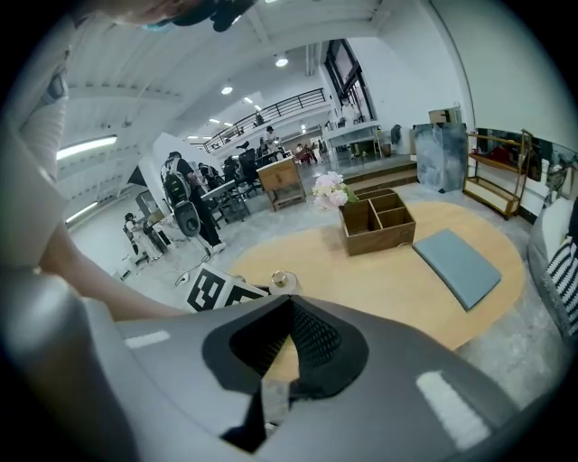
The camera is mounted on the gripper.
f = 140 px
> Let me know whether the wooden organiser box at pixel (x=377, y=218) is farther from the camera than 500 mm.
no
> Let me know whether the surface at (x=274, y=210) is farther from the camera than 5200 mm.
no
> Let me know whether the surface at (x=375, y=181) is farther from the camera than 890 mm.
yes
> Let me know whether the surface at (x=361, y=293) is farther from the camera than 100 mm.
yes
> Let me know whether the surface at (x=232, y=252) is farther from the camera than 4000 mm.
no
